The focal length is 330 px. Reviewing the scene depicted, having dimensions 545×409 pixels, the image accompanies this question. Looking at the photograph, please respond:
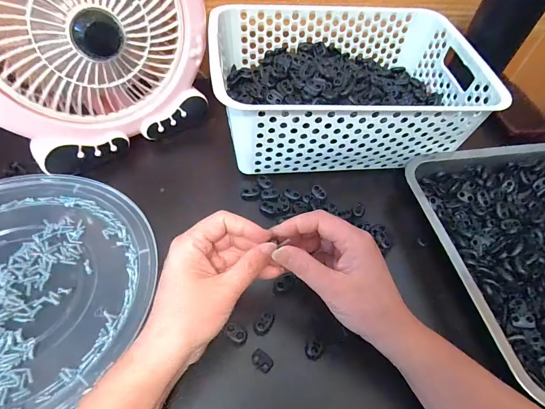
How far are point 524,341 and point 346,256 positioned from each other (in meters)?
0.19

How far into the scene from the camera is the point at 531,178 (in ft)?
1.35

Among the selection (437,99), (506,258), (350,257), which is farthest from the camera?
(437,99)

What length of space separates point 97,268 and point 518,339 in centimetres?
38.9

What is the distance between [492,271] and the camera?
317mm

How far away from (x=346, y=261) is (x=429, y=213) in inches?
5.47

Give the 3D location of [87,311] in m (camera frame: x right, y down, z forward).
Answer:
(-0.160, 0.093, 0.292)

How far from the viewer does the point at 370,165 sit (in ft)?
1.32

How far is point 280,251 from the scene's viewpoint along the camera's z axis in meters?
0.25

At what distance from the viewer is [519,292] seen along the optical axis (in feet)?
1.01

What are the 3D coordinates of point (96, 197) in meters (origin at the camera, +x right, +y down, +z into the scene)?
(-0.188, -0.007, 0.356)

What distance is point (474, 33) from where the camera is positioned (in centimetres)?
44.7

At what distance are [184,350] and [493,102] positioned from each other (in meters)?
0.40

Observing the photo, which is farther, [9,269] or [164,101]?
[164,101]

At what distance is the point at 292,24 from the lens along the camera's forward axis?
0.46 metres

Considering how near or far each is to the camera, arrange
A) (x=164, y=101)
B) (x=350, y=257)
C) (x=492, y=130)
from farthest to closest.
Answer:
(x=492, y=130) > (x=164, y=101) > (x=350, y=257)

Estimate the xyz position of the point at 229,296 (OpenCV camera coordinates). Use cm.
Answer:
(-3.0, 6.5, 23.3)

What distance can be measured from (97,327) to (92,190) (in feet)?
0.49

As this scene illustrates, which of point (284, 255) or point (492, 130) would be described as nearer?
point (284, 255)

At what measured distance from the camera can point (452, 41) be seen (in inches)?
16.90

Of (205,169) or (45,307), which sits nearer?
(45,307)

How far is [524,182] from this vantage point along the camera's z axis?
410 mm

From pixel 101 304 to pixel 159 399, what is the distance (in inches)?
4.52
